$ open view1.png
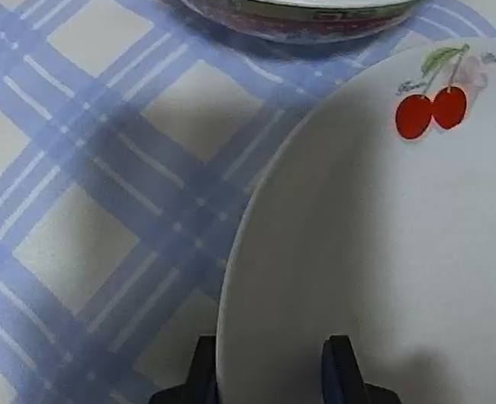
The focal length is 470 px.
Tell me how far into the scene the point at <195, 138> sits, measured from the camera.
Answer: It's 14.0cm away.
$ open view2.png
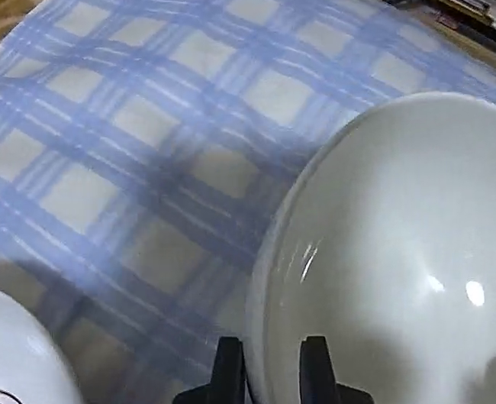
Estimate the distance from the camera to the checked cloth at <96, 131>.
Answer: The checked cloth at <96, 131> sits about 23.3cm away.
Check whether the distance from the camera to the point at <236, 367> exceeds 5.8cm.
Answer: Yes.
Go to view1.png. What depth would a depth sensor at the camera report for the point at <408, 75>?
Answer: Depth: 12.7cm.
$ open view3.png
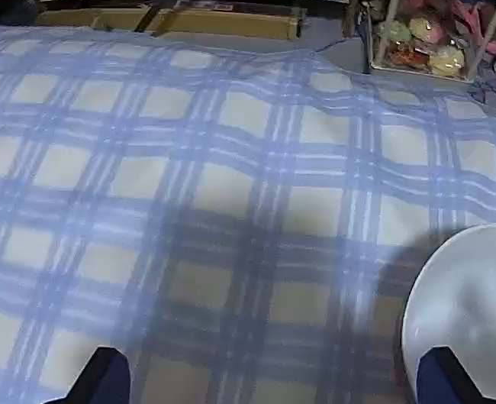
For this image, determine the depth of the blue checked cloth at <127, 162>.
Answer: Roughly 26.5cm.
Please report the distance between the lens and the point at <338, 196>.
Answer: That's 25.3cm.
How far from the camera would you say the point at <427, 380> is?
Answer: Approximately 10.4cm.
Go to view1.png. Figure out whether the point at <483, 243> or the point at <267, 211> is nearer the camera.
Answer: The point at <267, 211>.
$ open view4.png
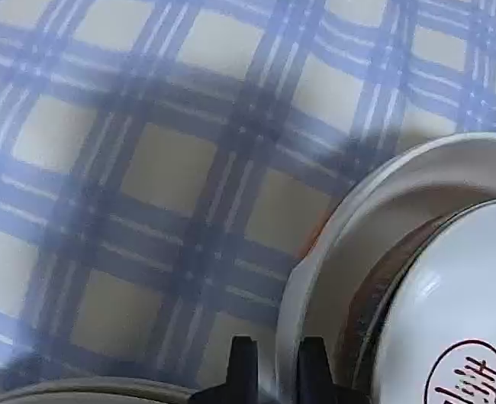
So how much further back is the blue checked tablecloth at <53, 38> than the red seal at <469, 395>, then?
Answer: Depth difference is 4.6cm.
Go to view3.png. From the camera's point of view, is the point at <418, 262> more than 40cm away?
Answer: No.
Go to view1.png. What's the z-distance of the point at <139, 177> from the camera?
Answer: Estimated at 13.5cm.
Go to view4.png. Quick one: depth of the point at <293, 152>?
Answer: Its depth is about 18.4cm.
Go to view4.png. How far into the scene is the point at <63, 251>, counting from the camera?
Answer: The point at <63, 251> sits about 16.4cm away.
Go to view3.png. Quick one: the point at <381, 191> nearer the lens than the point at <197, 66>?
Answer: Yes.
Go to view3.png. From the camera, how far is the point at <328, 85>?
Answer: The point at <328, 85> sits about 30.8cm away.
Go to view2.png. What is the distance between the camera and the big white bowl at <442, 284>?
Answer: Estimated at 16.9cm.
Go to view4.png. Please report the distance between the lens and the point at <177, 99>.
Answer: Roughly 18.2cm from the viewpoint.
